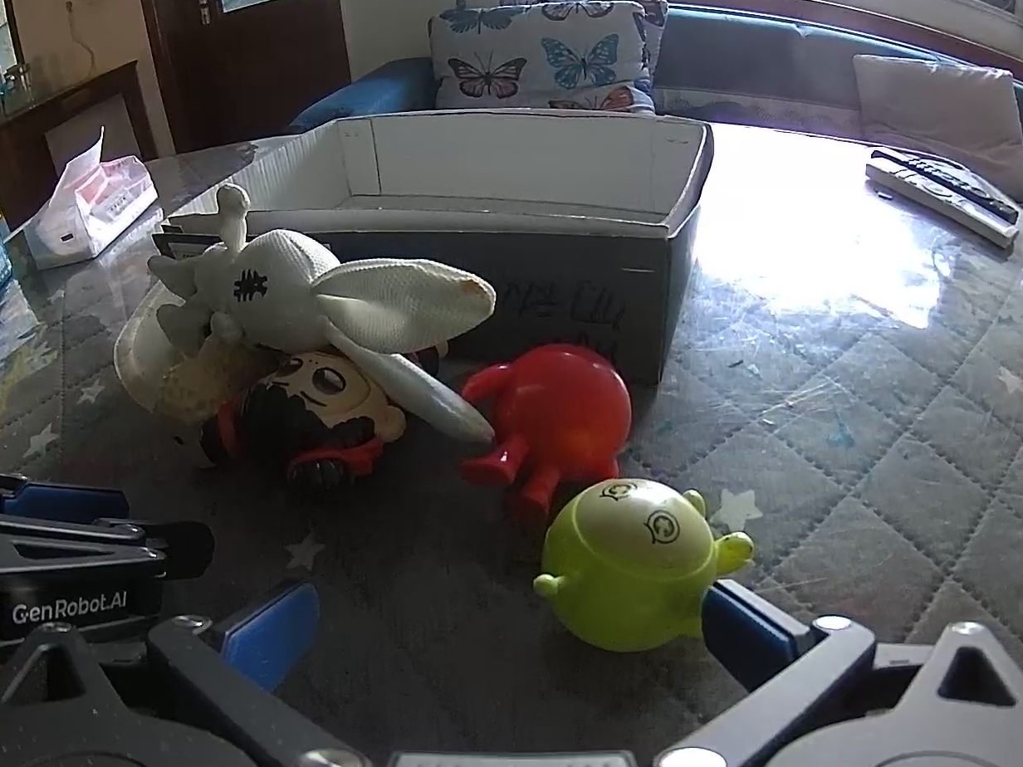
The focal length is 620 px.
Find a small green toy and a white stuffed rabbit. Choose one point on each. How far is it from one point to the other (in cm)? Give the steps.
Small green toy: pixel (633, 556), depth ≈ 14.8 cm
White stuffed rabbit: pixel (277, 290), depth ≈ 20.6 cm
Difference in the image plane ≈ 14.0 cm
Depth difference = 20.6 - 14.8 = 5.8 cm
Distance = √(difference in the image plane² + depth difference²) = √(14.0² + 5.8²) = 15.2 cm
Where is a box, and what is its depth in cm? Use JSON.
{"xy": [619, 241], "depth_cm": 22.0}
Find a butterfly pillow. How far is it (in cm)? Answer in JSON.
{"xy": [577, 54], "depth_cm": 140.5}
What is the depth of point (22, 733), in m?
0.05
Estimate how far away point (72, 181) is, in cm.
42.0
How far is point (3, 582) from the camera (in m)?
0.08
